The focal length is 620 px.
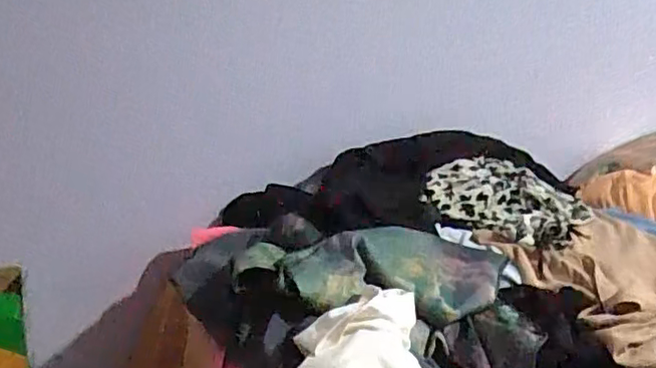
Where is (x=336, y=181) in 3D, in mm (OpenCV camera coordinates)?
(15, -4, 1108)

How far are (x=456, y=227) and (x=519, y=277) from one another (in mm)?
170

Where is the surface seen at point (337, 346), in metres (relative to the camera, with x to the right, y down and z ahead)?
(0.010, 0.164, 0.628)

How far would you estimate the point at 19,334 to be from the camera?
0.999 meters

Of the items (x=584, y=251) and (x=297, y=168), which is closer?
(x=584, y=251)

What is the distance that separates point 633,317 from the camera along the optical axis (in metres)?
0.731

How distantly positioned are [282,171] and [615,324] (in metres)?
0.707

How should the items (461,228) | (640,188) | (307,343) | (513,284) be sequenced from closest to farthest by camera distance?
1. (307,343)
2. (513,284)
3. (461,228)
4. (640,188)

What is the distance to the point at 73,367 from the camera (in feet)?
3.698

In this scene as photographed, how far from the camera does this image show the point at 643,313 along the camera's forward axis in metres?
0.732

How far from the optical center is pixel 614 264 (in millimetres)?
919

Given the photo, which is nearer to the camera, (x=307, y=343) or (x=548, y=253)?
(x=307, y=343)

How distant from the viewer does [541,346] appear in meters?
0.709

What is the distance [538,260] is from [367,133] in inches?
15.39

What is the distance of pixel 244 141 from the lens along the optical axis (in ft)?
3.966

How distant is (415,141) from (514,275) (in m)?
0.389

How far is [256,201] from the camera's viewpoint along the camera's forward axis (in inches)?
45.48

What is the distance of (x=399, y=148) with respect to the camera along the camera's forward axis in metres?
1.138

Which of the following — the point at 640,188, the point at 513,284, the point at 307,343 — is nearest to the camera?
the point at 307,343

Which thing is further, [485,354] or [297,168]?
[297,168]

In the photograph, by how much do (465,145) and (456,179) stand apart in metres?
0.151

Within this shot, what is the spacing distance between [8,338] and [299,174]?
1.916 ft

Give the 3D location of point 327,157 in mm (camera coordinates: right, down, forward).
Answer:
(-1, -49, 1177)
